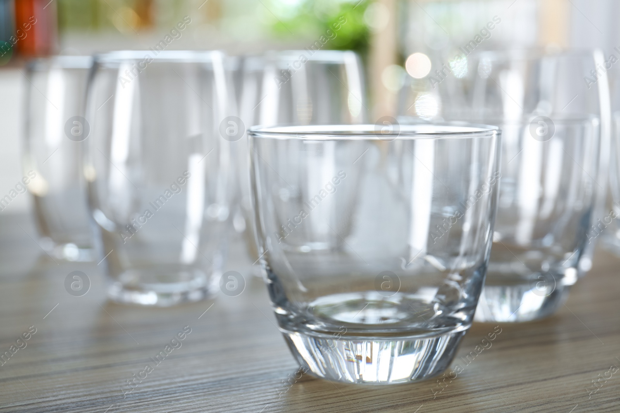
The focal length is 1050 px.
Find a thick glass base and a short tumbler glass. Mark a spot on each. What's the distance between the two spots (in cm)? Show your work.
Thick glass base: pixel (374, 356), depth ≈ 34.9 cm
Short tumbler glass: pixel (374, 242), depth ≈ 36.6 cm
Difference in the image plane ≈ 3.7 cm
Depth difference = 36.6 − 34.9 = 1.7 cm
Total distance = √(difference in the image plane² + depth difference²) = √(3.7² + 1.7²) = 4.1 cm
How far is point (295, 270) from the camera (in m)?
0.359
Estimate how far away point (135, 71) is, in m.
0.477
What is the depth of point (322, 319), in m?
0.357
